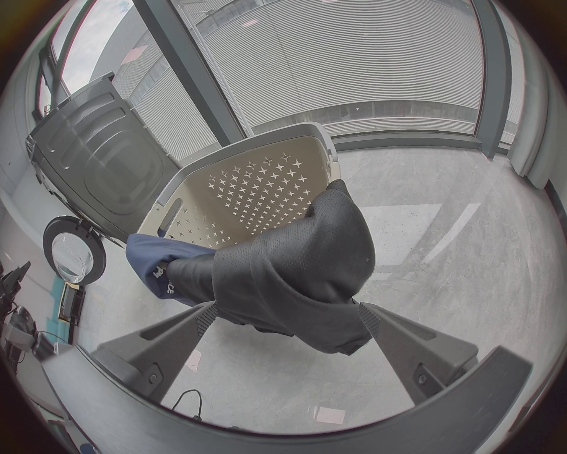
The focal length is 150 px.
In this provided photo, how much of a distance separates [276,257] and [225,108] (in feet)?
3.015

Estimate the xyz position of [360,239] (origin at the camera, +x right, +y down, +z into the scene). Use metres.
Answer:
(0.056, 0.010, 0.105)

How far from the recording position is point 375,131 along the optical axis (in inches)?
26.62

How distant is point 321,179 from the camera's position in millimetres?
308

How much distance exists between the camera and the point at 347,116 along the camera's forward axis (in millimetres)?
655

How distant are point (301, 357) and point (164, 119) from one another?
1.449 m

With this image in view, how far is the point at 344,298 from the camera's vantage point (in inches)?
4.91

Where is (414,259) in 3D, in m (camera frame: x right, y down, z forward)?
(0.378, 0.098, 0.358)

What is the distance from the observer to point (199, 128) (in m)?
0.806

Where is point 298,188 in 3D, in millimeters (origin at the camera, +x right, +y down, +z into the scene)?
(34, -90, 357)

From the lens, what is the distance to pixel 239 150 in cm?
29.9

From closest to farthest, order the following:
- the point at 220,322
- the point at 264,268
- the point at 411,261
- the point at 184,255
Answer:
the point at 264,268
the point at 184,255
the point at 411,261
the point at 220,322

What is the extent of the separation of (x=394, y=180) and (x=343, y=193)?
617 mm

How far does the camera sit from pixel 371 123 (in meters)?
0.653

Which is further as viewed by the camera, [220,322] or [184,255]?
[220,322]

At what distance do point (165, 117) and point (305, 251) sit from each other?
4.201ft

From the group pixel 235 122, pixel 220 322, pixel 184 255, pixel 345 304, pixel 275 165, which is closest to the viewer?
pixel 345 304

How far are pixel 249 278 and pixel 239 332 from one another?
436 millimetres

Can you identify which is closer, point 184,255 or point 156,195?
point 184,255

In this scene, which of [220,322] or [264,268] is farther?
[220,322]

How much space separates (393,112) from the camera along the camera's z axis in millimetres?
566

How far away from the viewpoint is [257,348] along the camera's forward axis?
36.6 cm

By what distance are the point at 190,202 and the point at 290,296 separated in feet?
1.299
